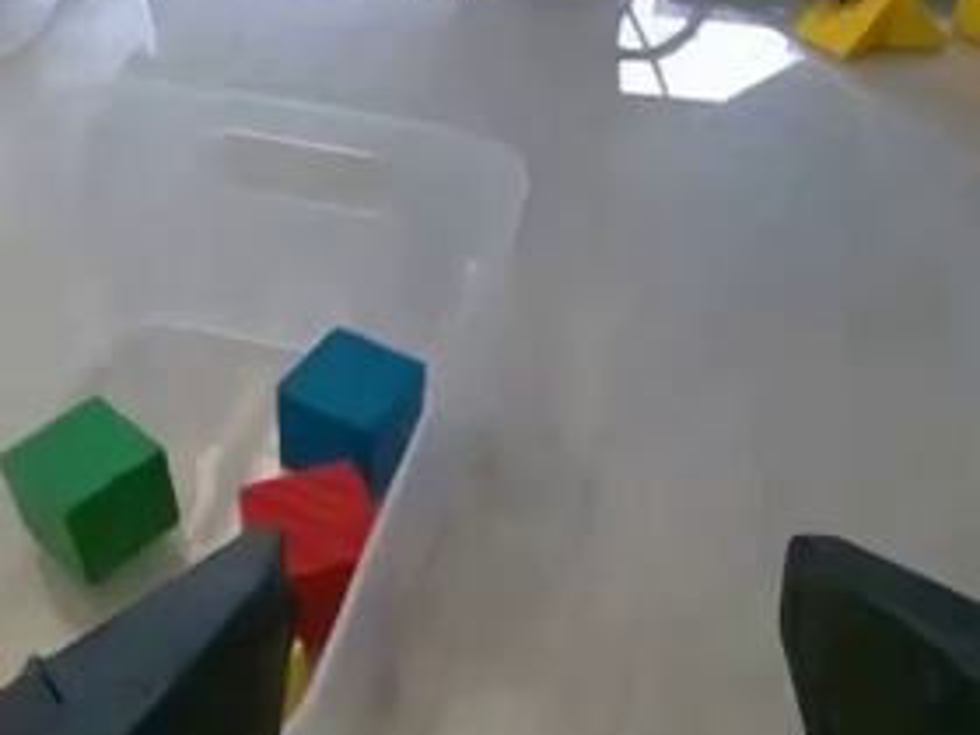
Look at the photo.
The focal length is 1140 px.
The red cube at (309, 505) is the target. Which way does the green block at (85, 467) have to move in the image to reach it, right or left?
right

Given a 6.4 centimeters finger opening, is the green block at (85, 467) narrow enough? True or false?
true

